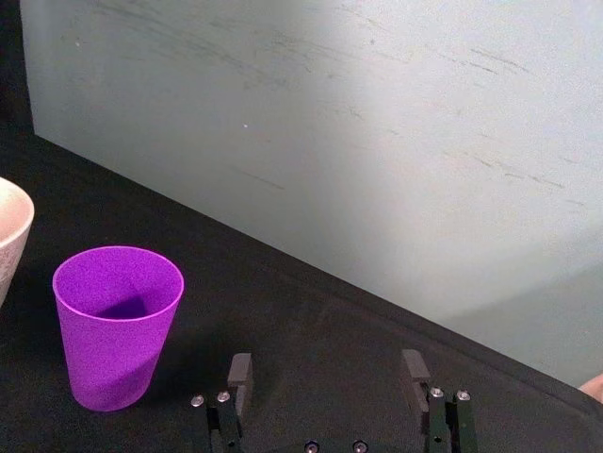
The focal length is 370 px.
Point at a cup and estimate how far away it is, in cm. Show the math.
Position in the image: (118, 293)
Opposite edges: (111, 246), (138, 399)
Apparent size = sqrt((138 - 111)^2 + (399 - 246)^2) = 155 px
Real size: about 9.9 cm
Depth = focal length * real size / apparent size = 370 * 9.9 / 155 = 23.6 cm
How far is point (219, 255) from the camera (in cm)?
39.7
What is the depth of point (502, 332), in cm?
72.2
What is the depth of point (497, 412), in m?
0.329
